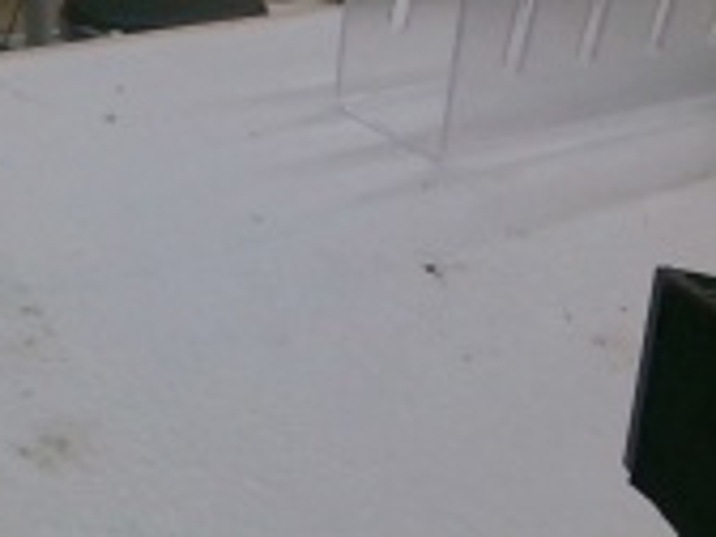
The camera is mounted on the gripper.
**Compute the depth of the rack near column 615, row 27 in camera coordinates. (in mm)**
Roughly 377 mm.

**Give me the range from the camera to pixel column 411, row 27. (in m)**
Approximately 0.391 m.

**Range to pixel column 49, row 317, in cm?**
Approximately 23.5 cm.

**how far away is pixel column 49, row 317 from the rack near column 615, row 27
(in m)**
Best guess: 0.250 m.

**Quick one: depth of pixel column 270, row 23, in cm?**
Around 49.1 cm.

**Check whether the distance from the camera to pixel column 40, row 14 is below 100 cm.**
no

